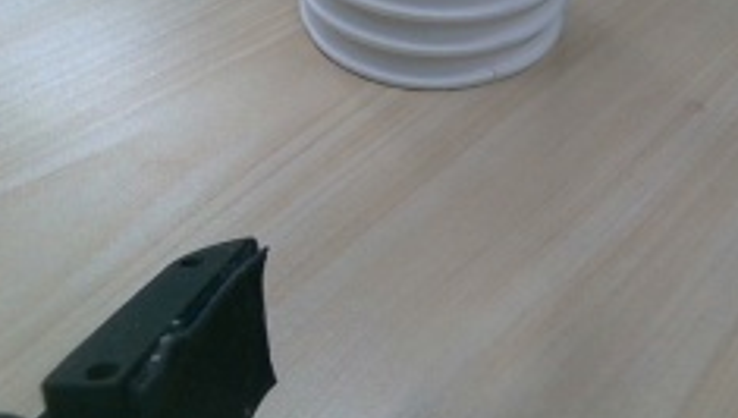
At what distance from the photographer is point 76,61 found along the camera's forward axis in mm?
218

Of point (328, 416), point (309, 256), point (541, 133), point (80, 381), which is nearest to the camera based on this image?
point (80, 381)

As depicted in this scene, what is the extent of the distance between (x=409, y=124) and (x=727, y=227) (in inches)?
3.59

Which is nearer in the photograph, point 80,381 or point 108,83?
point 80,381

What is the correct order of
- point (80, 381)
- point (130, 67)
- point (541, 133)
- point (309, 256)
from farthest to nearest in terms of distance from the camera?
point (130, 67)
point (541, 133)
point (309, 256)
point (80, 381)

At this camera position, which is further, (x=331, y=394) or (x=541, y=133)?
(x=541, y=133)

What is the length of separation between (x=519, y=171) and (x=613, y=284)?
42 millimetres

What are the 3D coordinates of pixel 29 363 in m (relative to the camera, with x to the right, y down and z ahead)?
(-0.071, 0.033, 0.152)

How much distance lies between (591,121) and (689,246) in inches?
1.95

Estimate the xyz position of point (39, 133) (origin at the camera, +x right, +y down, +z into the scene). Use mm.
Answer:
(-88, -20, 198)

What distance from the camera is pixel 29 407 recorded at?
5.70 inches

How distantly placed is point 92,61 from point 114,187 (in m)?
0.05

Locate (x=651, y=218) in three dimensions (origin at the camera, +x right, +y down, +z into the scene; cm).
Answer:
(7.4, 0.2, 17.2)

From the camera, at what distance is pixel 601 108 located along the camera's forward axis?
0.656 feet

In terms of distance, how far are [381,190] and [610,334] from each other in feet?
0.23

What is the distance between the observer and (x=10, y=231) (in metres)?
0.17

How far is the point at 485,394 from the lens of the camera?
14.2 cm

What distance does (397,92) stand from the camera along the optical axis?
20.6 centimetres

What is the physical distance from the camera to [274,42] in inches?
8.77

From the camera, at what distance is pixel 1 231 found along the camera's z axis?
0.575 feet

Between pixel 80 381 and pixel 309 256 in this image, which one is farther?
pixel 309 256

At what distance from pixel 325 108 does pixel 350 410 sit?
0.307ft

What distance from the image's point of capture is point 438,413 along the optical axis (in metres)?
0.14
